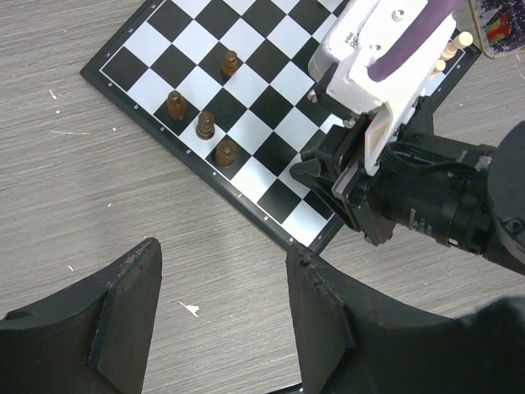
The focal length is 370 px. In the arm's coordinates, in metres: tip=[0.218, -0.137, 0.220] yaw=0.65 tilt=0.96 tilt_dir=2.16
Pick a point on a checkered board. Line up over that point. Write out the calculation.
Checkered board: pixel (160, 56)
Spot straight below the gripper: (205, 241)
Gap right in the picture ≈ -0.044 m
Gap up in the picture ≈ 0.172 m
Picture right, in the arm's axes = (cos(yaw), sin(yaw)) = (cos(0.65), sin(0.65)) = (0.796, 0.605)
Picture up, in the arm's axes = (-sin(yaw), cos(yaw)) = (-0.605, 0.796)
Move = gap right × picture right + gap up × picture up = -0.044 × (0.796, 0.605) + 0.172 × (-0.605, 0.796) = (-0.139, 0.110) m
Target = tip + move = (0.218, -0.137) + (-0.139, 0.110) = (0.079, -0.027) m
Length of the move = √((-0.139)² + 0.110²) = 0.177 m
Lined up to begin with (within 0.02 m)? 0.177 ≥ 0.02, so no
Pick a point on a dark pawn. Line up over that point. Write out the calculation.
Dark pawn: pixel (175, 100)
Spot straight below the gripper: (205, 241)
Gap right in the picture ≈ -0.029 m
Gap up in the picture ≈ 0.116 m
Picture right, in the arm's axes = (cos(yaw), sin(yaw)) = (cos(0.65), sin(0.65)) = (0.796, 0.605)
Picture up, in the arm's axes = (-sin(yaw), cos(yaw)) = (-0.605, 0.796)
Move = gap right × picture right + gap up × picture up = -0.029 × (0.796, 0.605) + 0.116 × (-0.605, 0.796) = (-0.093, 0.075) m
Target = tip + move = (0.218, -0.137) + (-0.093, 0.075) = (0.125, -0.062) m
Length of the move = √((-0.093)² + 0.075²) = 0.119 m
Lined up to begin with (within 0.02 m)? 0.119 ≥ 0.02, so no
